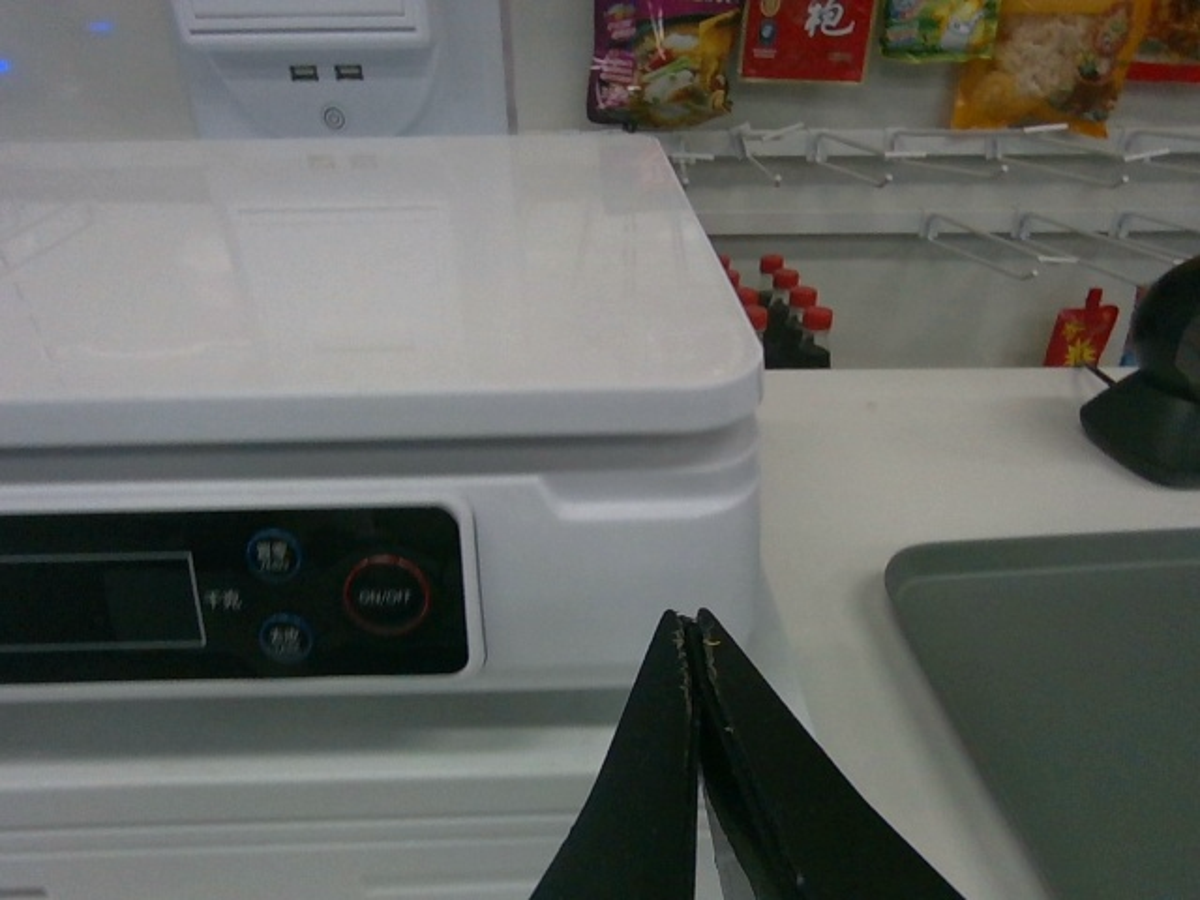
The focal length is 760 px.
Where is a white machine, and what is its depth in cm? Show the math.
Location: (272, 66)
Edge pixels: (182, 69), (505, 69)
Size in the image = 505 − 182 = 323 px
Actual size ≈ 18.9 cm
Depth = focal length × actual size / size in the image = 760 × 18.9 / 323 = 44.5 cm
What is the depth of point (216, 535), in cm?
15.8
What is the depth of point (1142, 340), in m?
0.47
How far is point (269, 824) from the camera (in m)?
0.19
